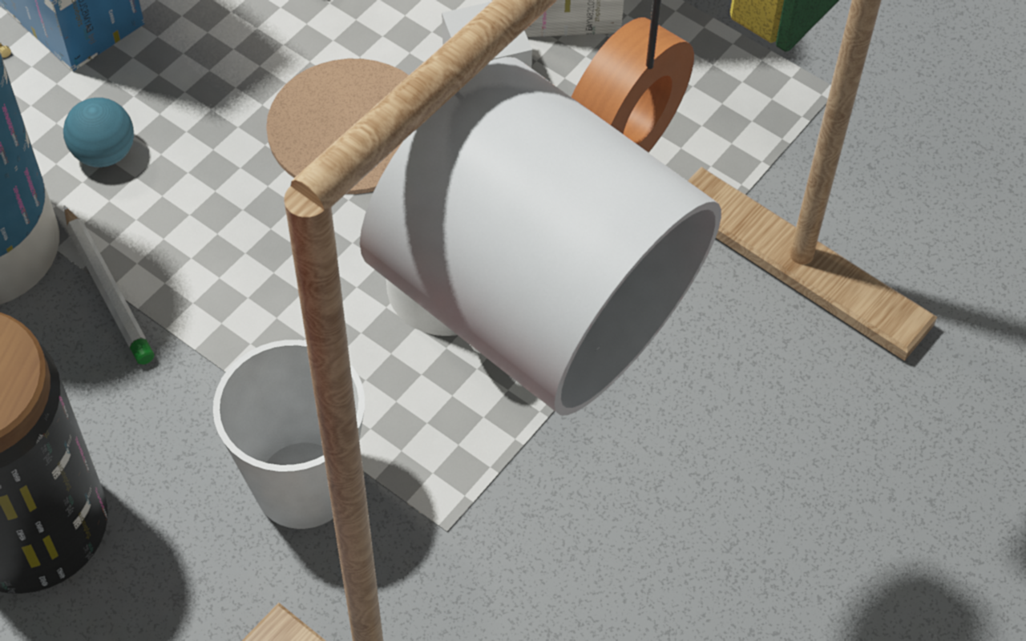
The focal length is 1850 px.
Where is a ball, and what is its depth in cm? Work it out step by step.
Position in the image: (98, 131)
Edges: (67, 116), (130, 147)
Size in the image = sqrt((130 - 67)^2 + (147 - 116)^2) = 70 px
Actual size ≈ 3.9 cm
Depth = focal length * actual size / size in the image = 1850 * 3.9 / 70 = 103.1 cm
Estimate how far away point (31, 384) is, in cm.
81.9
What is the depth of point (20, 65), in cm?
111.0
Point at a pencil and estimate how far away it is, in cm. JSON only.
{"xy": [108, 288], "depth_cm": 101.3}
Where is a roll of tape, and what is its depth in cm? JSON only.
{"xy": [632, 80], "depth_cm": 67.7}
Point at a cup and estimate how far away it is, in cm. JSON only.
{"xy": [278, 432], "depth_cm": 95.7}
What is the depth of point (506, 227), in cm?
54.3
